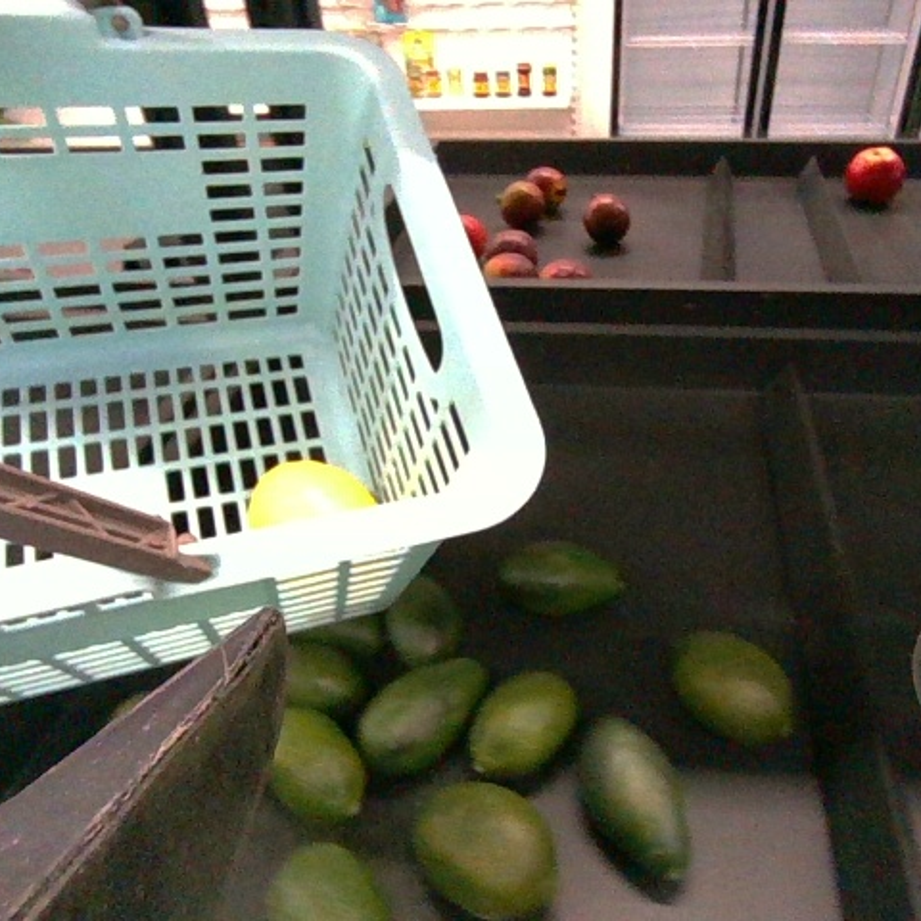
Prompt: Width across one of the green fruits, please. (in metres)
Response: 0.077 m

